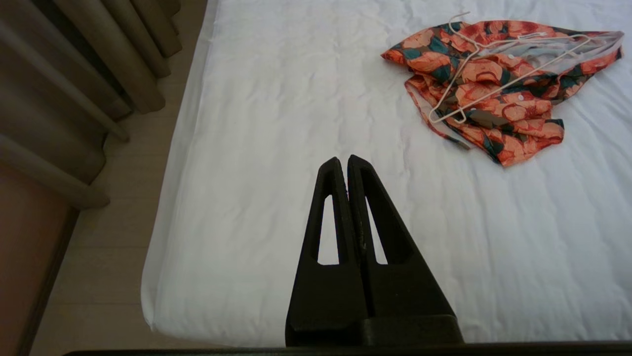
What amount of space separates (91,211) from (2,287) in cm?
37.5

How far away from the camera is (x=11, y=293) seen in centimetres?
105.8

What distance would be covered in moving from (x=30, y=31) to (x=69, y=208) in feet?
2.15

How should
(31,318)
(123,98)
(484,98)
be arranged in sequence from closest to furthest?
(484,98) < (31,318) < (123,98)

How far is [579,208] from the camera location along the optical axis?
558mm

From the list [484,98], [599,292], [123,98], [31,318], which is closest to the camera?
[599,292]

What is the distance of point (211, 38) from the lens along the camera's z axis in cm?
82.5

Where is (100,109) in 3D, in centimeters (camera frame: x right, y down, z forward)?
(-94.6, -32.1, 138.3)

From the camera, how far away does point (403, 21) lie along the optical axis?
2.700ft

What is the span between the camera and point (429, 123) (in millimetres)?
650

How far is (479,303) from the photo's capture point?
0.51 metres

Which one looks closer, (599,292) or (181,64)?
(599,292)

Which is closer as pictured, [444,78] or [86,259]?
[444,78]

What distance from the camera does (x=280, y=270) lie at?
1.731ft

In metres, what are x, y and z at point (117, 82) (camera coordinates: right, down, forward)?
(-0.890, -0.447, 1.414)

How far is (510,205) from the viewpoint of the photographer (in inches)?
22.30

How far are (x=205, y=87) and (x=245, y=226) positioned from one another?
0.37 meters

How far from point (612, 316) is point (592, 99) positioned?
0.42 m

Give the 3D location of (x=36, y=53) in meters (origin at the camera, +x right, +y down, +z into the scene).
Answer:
(-0.913, -0.421, 1.033)

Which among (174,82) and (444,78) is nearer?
(444,78)

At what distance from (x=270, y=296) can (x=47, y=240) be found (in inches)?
45.86

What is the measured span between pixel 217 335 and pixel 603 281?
61.4 centimetres

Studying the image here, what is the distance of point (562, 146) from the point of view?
24.01 inches
